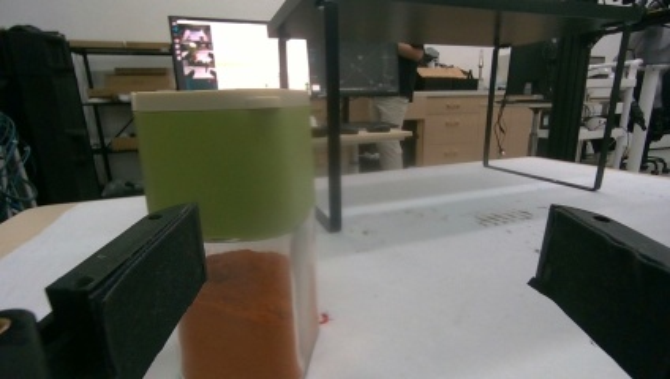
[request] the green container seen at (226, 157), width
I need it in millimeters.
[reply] 65 mm
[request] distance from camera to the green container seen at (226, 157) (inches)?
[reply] 5 in
